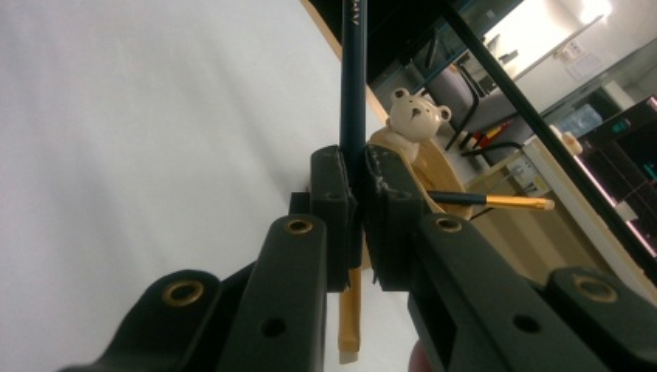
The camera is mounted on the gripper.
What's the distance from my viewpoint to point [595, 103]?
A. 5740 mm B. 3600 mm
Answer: B. 3600 mm
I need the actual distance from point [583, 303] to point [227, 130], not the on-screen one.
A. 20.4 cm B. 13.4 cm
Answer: A. 20.4 cm
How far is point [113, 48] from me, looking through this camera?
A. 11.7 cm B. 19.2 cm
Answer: B. 19.2 cm
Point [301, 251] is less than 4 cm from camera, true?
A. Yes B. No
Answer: B. No
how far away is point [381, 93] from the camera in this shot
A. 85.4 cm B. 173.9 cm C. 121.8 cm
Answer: B. 173.9 cm
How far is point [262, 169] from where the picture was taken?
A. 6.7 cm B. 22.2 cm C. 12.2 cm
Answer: B. 22.2 cm
